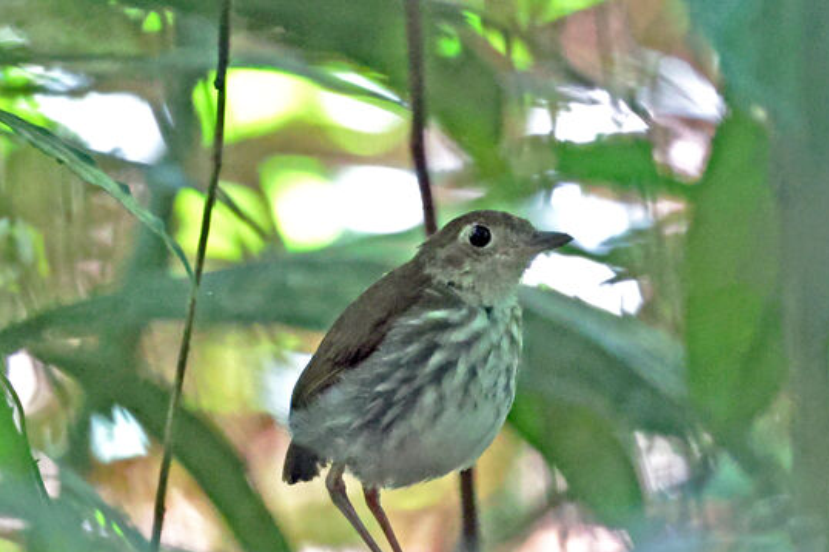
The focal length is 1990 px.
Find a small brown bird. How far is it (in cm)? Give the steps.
Location: (416, 372)
Opposite edges: (336, 504), (512, 215)
Apparent size = sqrt((512 - 336)^2 + (504 - 215)^2) = 338 px
True size: about 11.5 cm
Depth = focal length * true size / apparent size = 1990 * 11.5 / 338 = 67.7 cm
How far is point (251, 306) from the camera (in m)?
0.597
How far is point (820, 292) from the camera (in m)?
0.342
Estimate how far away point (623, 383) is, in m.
0.565
